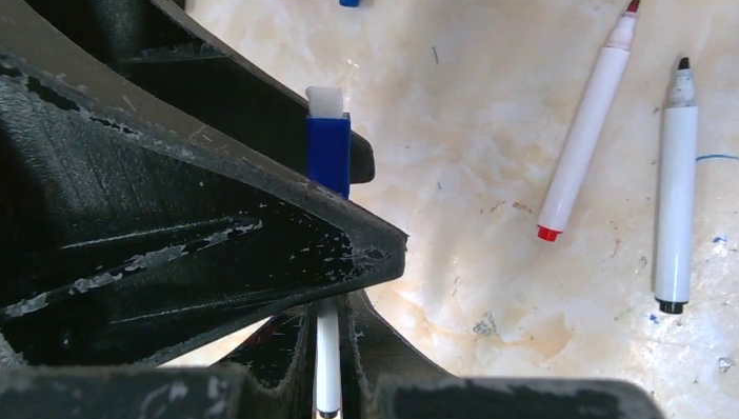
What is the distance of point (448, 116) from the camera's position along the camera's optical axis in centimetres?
19.5

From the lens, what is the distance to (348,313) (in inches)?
4.08

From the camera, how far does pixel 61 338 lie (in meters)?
0.088

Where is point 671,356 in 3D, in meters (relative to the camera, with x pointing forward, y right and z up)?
(0.172, 0.112, -0.055)

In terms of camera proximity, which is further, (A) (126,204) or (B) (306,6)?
(B) (306,6)

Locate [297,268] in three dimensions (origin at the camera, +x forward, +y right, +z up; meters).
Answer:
(0.098, -0.016, -0.013)

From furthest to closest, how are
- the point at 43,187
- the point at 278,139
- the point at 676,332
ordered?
the point at 676,332, the point at 278,139, the point at 43,187

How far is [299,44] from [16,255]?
0.170 m

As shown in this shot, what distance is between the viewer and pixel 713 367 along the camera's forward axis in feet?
0.549

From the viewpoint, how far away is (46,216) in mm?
79

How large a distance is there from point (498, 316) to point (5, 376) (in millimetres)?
188

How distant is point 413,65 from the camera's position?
0.198 metres

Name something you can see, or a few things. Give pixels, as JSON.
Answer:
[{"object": "pen", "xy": [327, 368]}]

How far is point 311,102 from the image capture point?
124 mm

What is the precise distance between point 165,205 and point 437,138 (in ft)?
0.447

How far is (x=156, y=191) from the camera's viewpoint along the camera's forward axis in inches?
3.20

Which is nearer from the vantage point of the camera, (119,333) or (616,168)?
(119,333)

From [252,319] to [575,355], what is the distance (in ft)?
0.472
